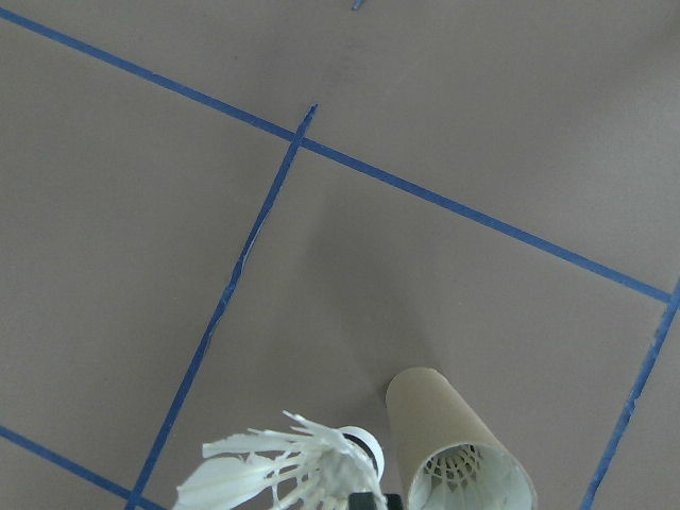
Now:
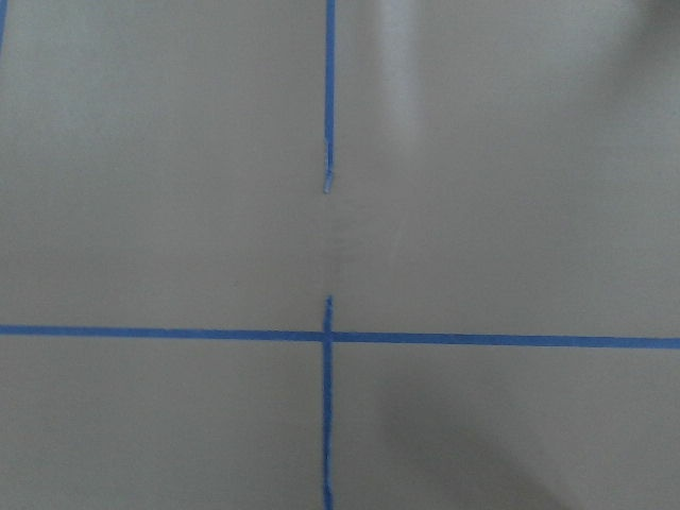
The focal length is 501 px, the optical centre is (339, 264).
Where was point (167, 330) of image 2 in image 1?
[154, 74]
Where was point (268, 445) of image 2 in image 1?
[204, 212]
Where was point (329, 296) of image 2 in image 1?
[315, 105]
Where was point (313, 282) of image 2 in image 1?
[306, 85]
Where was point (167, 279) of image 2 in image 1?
[172, 28]
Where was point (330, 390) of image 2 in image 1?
[280, 187]
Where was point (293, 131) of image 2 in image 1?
out of view
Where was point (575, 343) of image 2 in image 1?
[512, 234]
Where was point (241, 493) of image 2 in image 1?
[164, 243]
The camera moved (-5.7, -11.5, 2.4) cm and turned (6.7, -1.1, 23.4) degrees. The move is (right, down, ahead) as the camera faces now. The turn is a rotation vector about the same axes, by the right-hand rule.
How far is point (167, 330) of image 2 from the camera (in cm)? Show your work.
Match in image 1: (154, 74)
Lens distortion: small
Without the rotation = (154, 74) rotated by (-6.7, 1.1, -23.4) degrees = (123, 221)
Shift in y = 221 - 330 = -109 px
Pixels from centre = 221 - 264 = -43 px
Depth = (focal length * move down - pixels from centre * move ahead) / shift = (501 * (-11.5) - (-43) * 2.4) / (-109) = (-5761.5 - (-103.2)) / (-109) = -5658.3 / (-109) = 51.9 cm
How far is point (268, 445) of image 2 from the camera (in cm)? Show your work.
Match in image 1: (204, 212)
Lens distortion: small
Without the rotation = (204, 212) rotated by (-6.7, 1.1, -23.4) degrees = (216, 325)
Shift in y = 325 - 445 = -120 px
Pixels from centre = 325 - 264 = 61 px
Depth = (focal length * move down - pixels from centre * move ahead) / shift = (501 * (-11.5) - 61 * 2.4) / (-120) = (-5761.5 - 146.4) / (-120) = -5907.9 / (-120) = 49.2 cm
